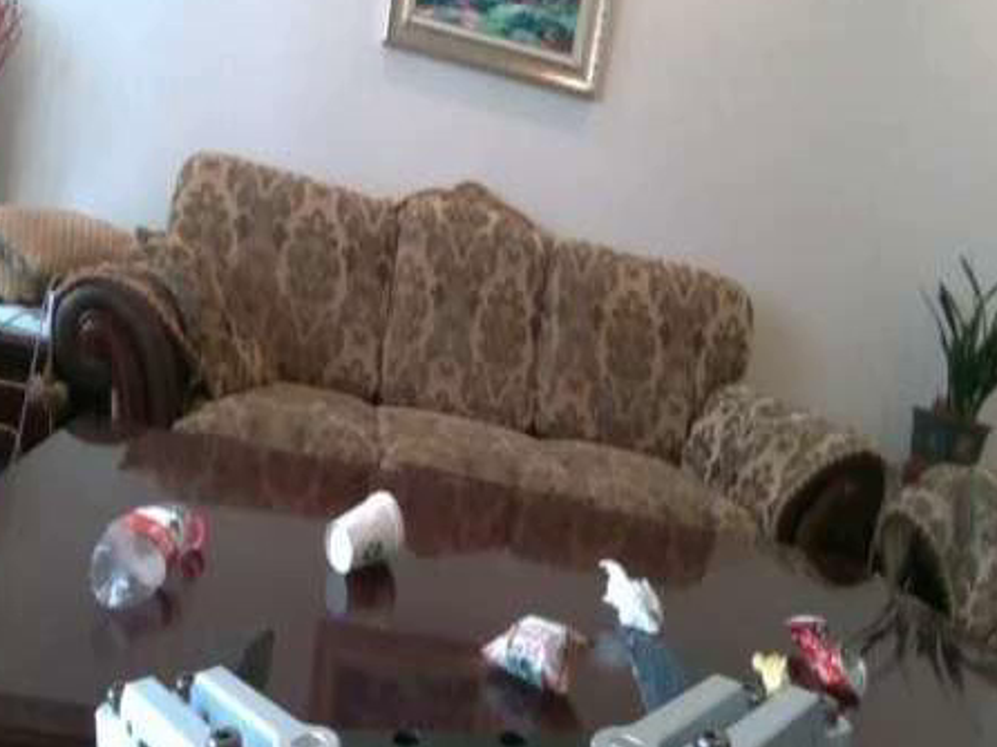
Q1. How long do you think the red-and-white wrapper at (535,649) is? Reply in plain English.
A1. Looks like 3.2in.

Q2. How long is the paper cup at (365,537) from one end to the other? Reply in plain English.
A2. About 4.3in.

